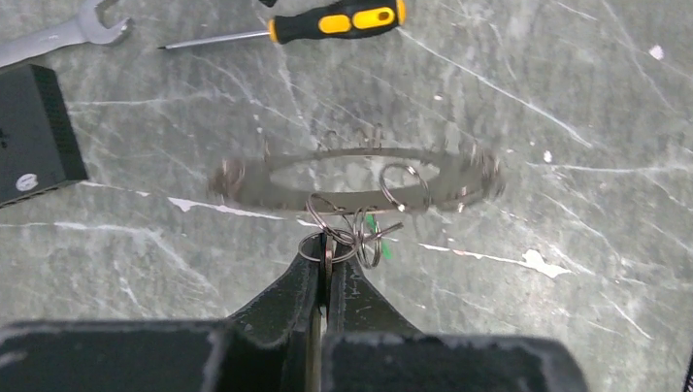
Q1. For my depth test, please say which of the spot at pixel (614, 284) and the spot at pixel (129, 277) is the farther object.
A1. spot at pixel (129, 277)

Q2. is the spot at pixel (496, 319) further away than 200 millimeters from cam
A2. Yes

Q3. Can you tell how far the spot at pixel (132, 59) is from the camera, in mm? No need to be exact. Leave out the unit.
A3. 355

